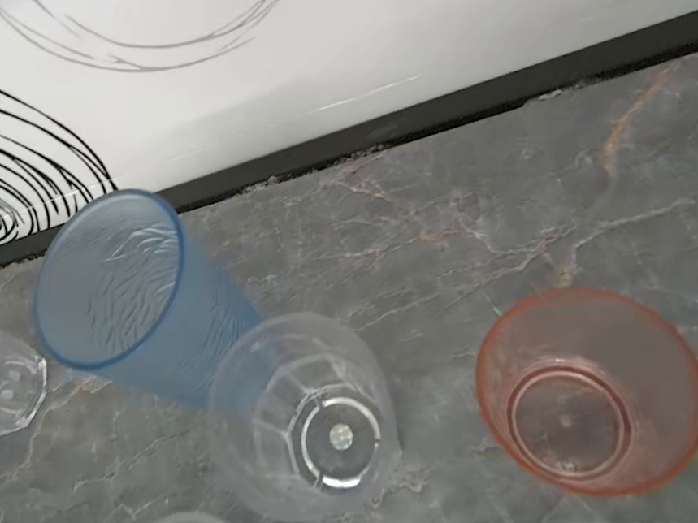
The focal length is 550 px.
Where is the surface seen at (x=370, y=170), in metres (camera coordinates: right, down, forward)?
(0.010, -0.057, 0.382)

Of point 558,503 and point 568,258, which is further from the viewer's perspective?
point 568,258

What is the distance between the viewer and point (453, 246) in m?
0.349

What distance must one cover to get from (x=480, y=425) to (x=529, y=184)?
0.444ft

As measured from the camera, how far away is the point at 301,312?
0.354m

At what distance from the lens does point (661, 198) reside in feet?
1.093

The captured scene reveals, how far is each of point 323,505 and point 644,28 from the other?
337 mm

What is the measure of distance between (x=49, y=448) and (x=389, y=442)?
0.802 ft

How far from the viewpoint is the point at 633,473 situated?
283 mm

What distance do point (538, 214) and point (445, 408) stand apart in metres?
0.117

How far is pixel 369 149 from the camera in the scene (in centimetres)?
40.8

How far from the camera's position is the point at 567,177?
349mm

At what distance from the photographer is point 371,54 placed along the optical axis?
37.5cm

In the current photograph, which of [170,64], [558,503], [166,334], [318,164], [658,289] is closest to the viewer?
[166,334]

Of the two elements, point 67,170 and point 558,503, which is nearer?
point 558,503

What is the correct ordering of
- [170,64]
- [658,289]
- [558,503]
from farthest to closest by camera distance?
1. [170,64]
2. [658,289]
3. [558,503]

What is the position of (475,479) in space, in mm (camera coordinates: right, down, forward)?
(60, 104, 298)

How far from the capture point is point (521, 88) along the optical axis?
1.300 feet

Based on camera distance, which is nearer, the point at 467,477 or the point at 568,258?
the point at 467,477

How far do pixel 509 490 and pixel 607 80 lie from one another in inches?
9.03

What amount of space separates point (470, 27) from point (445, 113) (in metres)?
0.055

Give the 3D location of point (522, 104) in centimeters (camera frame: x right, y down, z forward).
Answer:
(10.7, -9.6, 39.2)

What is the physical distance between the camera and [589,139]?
35.6 centimetres
